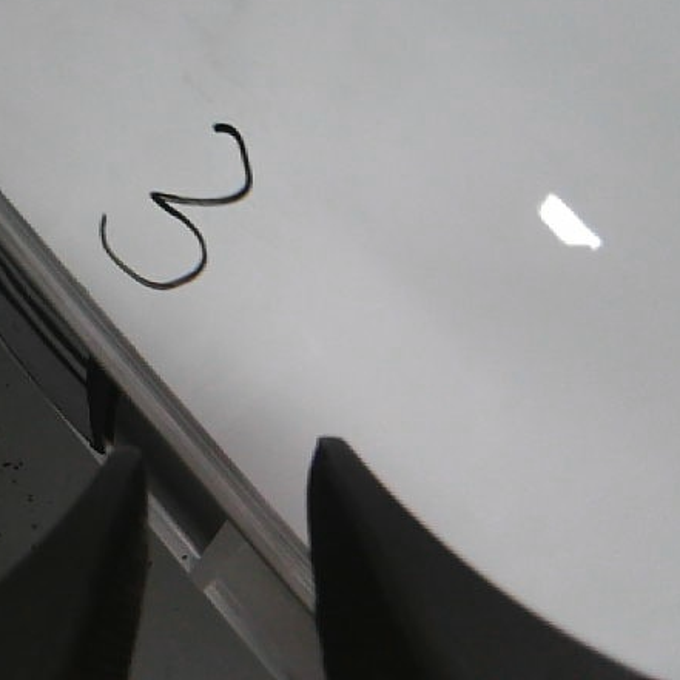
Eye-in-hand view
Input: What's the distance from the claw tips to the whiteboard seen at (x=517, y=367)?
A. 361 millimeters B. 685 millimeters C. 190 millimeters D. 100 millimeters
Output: C
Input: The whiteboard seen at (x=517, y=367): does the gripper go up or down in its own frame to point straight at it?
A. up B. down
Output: B
